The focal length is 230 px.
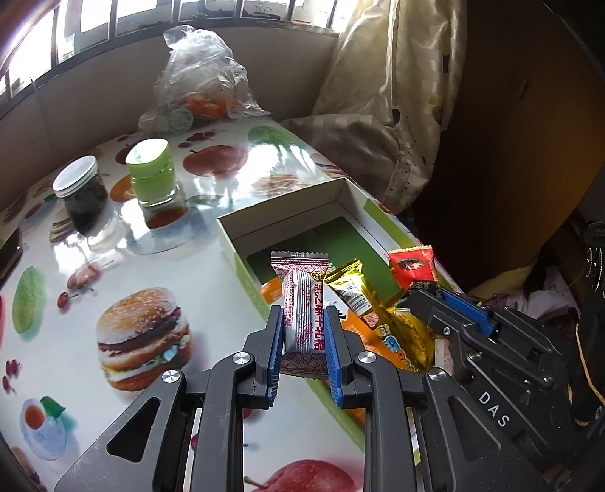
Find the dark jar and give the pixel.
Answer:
(81, 197)

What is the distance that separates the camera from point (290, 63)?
45.3 cm

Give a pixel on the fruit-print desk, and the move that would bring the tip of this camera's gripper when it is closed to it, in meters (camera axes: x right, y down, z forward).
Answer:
(114, 273), offset (-0.180, -0.017, 0.040)

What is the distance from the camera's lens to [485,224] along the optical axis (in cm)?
65.0

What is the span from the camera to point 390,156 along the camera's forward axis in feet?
1.768

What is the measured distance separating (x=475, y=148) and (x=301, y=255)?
828 millimetres

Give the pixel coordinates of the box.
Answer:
[235,246]

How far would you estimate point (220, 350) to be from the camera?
0.513ft

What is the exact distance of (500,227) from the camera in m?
0.598

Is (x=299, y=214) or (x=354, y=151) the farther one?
(x=354, y=151)

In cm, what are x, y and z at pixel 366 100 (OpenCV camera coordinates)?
(18.4, -43.3, 53.2)

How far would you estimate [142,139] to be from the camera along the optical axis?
313mm

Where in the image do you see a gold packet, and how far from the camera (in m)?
(350,288), 0.181 m

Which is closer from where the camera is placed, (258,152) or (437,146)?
(258,152)

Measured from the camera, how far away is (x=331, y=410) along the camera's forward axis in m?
0.137

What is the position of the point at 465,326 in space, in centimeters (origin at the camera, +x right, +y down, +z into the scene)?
(9.0, 3.9, 9.9)

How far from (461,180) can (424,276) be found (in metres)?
0.805

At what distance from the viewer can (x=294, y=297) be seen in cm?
11.7

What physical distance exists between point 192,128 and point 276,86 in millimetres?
289

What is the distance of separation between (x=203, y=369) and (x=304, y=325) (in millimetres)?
96

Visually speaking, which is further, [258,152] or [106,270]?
[258,152]
